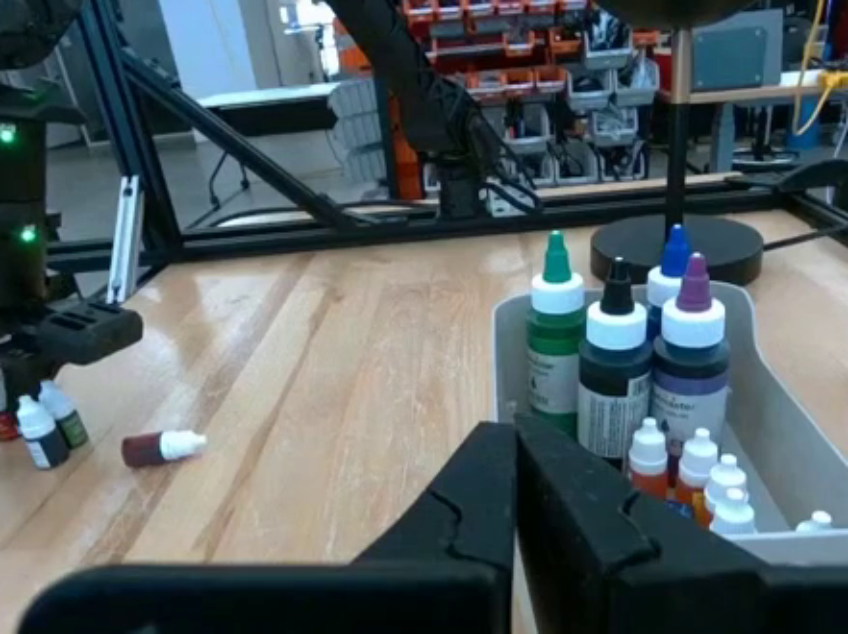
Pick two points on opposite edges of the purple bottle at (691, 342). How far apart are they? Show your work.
True size ~ 8.6 cm
Endpoints: (687, 439), (696, 255)
Size in the image = sqrt((696 - 687)**2 + (439 - 255)**2) = 184 px
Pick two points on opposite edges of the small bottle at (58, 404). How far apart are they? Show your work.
True size ~ 4.7 cm
Endpoints: (43, 381), (82, 442)
Size in the image = sqrt((82 - 43)**2 + (442 - 381)**2) = 72 px
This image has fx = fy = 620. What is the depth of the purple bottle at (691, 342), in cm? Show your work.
Distance = focal length * true size / size in the image = 620 * 8.6 / 184 = 29.0 cm
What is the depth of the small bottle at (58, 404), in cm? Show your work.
Distance = focal length * true size / size in the image = 620 * 4.7 / 72 = 40.5 cm
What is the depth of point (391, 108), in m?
2.373
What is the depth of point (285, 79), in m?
4.541
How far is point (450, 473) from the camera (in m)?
0.080
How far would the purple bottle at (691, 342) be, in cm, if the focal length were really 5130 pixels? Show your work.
Distance = focal length * true size / size in the image = 5130 * 8.6 / 184 = 239.8 cm
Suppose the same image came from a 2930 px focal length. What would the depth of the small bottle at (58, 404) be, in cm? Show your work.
Distance = focal length * true size / size in the image = 2930 * 4.7 / 72 = 191.3 cm
